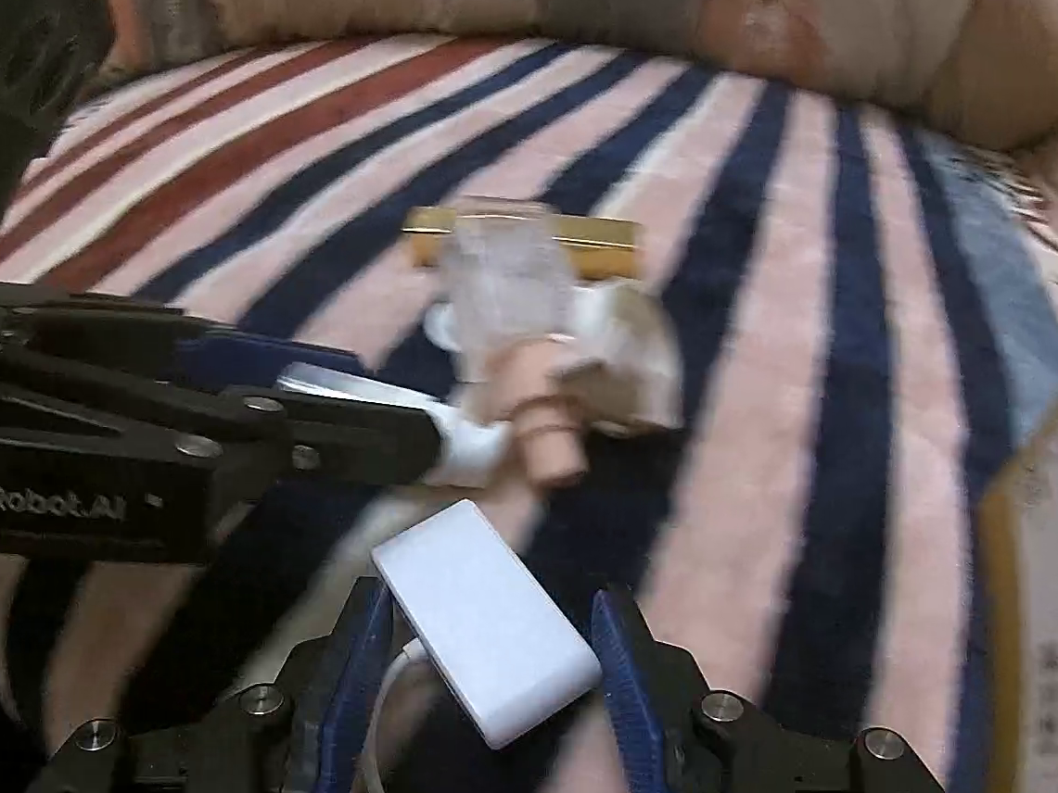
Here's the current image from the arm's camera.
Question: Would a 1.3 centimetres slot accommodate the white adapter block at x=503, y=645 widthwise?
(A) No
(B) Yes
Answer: (A)

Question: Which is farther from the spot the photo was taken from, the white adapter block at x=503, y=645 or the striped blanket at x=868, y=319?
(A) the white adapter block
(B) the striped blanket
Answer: (B)

